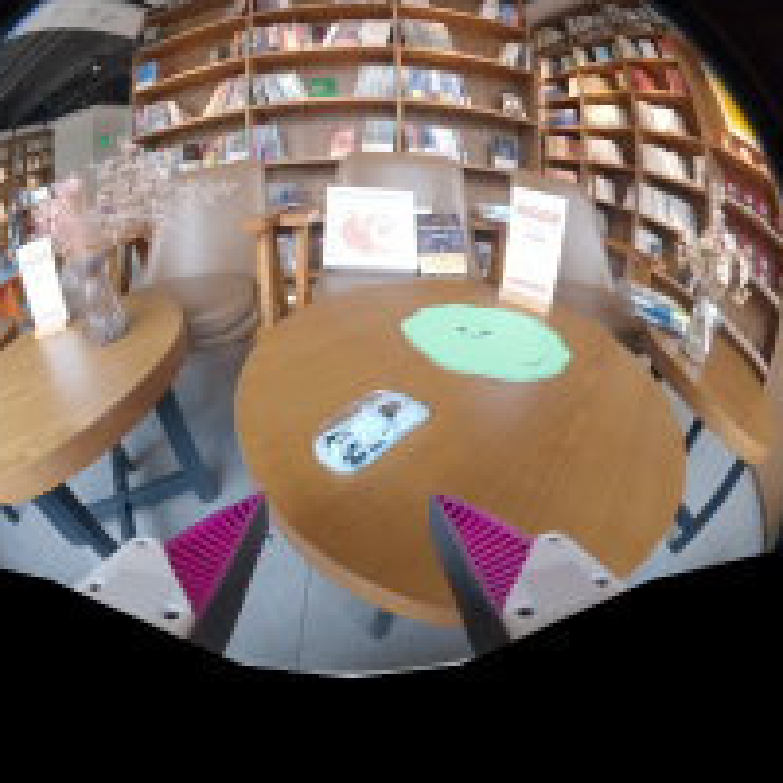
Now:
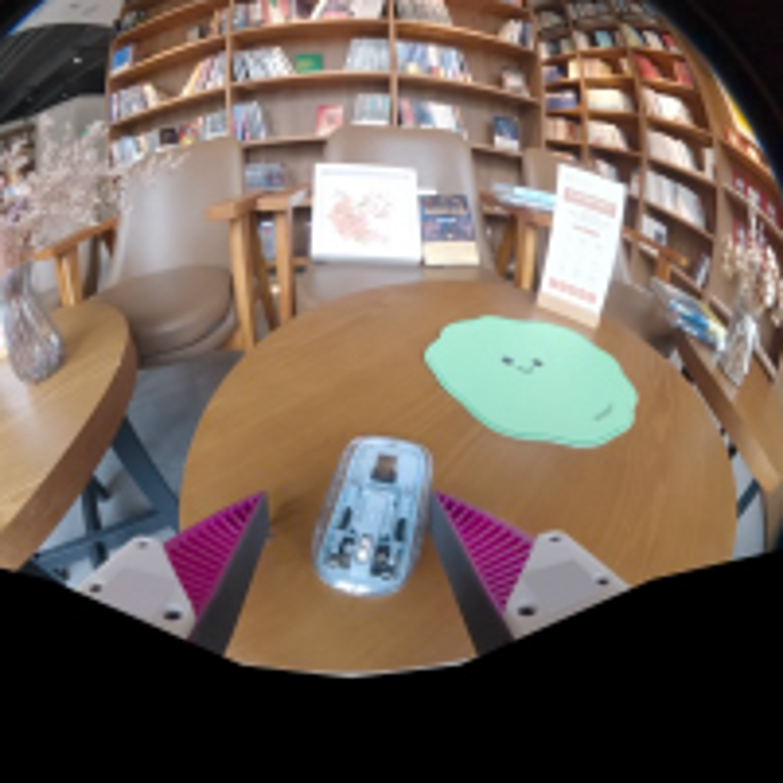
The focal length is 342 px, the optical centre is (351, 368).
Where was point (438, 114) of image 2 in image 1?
[440, 137]
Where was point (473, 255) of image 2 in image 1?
[461, 265]
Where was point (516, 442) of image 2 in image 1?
[457, 373]
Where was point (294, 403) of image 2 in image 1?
[310, 350]
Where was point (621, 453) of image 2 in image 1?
[544, 388]
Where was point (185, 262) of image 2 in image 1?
[213, 269]
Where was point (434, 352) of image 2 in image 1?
[408, 324]
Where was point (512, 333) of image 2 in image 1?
[470, 314]
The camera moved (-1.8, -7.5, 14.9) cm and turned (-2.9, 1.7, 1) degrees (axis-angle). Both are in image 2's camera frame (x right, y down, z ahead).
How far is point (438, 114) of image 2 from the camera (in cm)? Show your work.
Match in image 1: (440, 137)
Lens distortion: too large to triangulate
Estimated depth: about 141.6 cm
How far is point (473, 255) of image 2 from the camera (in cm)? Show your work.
Match in image 1: (461, 265)
Lens distortion: too large to triangulate
Estimated depth: about 86.2 cm
